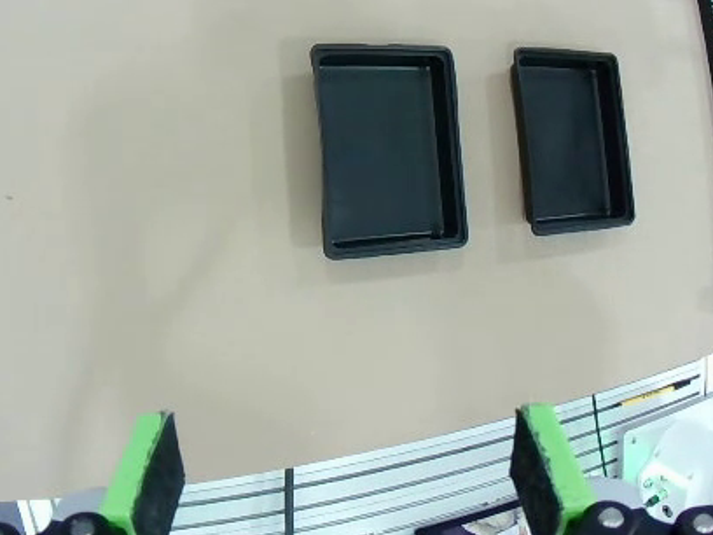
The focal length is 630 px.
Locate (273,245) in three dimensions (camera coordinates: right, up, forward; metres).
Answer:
(-0.074, 0.019, 0.558)

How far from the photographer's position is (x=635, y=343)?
69.4cm

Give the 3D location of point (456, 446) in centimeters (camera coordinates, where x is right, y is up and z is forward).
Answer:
(12.9, -23.2, 78.4)

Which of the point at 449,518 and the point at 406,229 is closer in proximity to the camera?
the point at 406,229

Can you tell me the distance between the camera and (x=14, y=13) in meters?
0.470

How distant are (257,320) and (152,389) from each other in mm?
113

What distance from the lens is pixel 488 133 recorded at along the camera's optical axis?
2.022ft

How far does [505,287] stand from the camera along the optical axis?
0.633 meters

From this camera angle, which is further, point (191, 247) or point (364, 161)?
point (364, 161)

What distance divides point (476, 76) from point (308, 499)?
20.58 inches

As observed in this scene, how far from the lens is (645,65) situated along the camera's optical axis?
67.6 centimetres

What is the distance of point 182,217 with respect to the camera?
53.2 centimetres

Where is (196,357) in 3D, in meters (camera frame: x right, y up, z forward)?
(-0.142, -0.081, 0.544)

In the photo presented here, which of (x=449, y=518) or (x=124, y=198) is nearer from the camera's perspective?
(x=124, y=198)

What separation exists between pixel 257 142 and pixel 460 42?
231 millimetres

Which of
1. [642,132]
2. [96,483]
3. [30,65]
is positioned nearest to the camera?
[30,65]

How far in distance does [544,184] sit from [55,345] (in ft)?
1.657

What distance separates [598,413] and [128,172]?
0.696 meters

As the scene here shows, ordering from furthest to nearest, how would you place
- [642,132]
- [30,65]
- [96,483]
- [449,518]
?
[449,518] > [642,132] > [96,483] > [30,65]

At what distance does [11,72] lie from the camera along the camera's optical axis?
47.4 cm

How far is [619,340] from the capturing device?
2.249 ft

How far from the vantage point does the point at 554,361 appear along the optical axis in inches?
25.92

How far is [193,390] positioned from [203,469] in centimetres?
7.7
